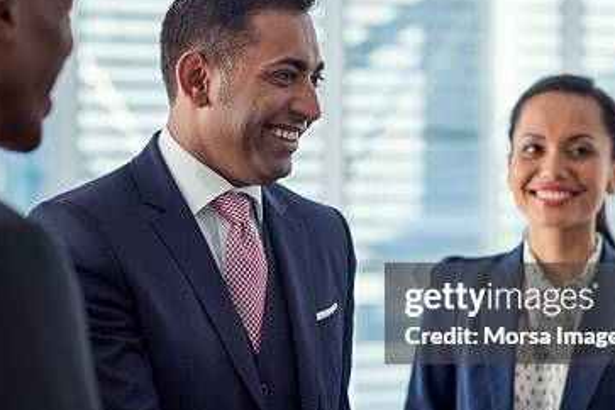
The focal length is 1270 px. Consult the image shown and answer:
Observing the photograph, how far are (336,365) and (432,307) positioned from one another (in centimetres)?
69

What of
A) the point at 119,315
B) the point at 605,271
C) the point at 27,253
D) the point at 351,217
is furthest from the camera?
the point at 351,217

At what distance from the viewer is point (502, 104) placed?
4.94 m

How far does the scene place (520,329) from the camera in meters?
2.74

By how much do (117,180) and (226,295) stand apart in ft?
0.90

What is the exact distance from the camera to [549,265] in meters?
2.86

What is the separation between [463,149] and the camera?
4.93 meters

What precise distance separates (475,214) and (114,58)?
59.5 inches

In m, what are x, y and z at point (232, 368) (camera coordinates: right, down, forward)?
(-0.12, 0.26, 2.01)

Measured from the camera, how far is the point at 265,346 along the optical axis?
2.08 metres

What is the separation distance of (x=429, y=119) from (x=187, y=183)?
9.27 ft

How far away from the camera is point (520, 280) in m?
2.83

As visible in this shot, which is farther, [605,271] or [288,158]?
[605,271]

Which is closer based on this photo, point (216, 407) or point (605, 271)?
point (216, 407)

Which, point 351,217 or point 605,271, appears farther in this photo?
point 351,217

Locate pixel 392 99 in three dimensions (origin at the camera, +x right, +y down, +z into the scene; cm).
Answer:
(32, -40, 482)

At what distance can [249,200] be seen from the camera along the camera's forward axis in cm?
224

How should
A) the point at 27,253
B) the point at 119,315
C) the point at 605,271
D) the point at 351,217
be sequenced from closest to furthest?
the point at 27,253, the point at 119,315, the point at 605,271, the point at 351,217

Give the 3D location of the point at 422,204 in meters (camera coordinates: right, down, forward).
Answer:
(0.44, 0.00, 4.88)

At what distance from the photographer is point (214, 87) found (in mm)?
2243

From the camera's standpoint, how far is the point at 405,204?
4.85 metres

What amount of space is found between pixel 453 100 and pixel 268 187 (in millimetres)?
2655

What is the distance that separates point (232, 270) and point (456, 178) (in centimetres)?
290
